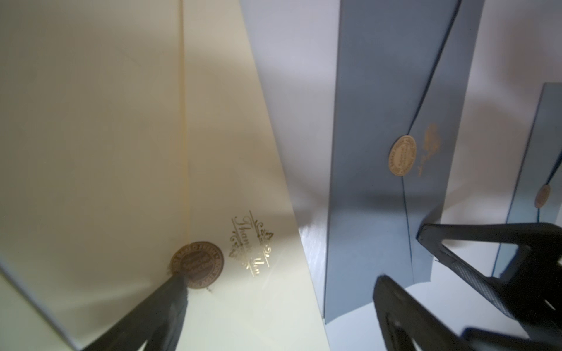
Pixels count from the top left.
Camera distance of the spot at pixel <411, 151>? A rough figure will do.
14 cm from the camera.
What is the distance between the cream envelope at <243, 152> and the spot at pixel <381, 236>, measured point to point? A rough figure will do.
Around 12 cm.
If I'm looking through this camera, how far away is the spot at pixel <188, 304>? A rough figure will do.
10 cm, roughly.
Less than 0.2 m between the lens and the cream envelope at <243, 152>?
Yep.
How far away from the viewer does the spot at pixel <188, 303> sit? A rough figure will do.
10 cm, roughly.
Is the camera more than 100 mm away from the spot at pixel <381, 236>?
Yep.
